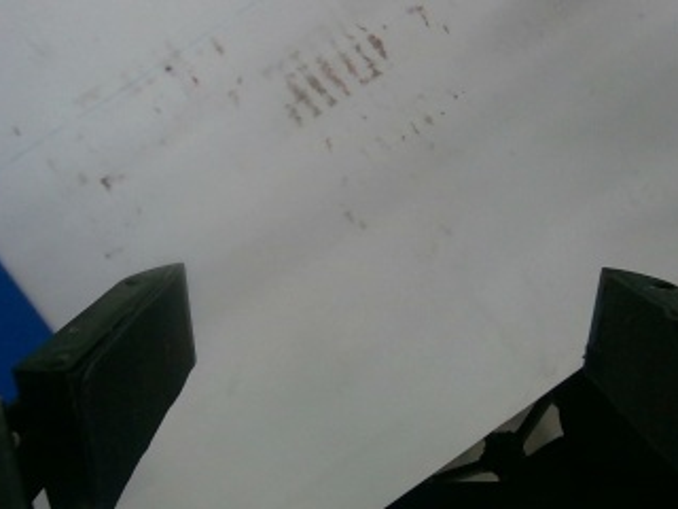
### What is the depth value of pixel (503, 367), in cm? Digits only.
29

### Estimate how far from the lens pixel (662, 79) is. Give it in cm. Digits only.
29

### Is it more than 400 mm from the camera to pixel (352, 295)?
No

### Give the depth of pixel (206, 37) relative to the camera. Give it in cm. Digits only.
27

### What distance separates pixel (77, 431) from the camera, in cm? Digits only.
6

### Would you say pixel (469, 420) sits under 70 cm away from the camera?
Yes

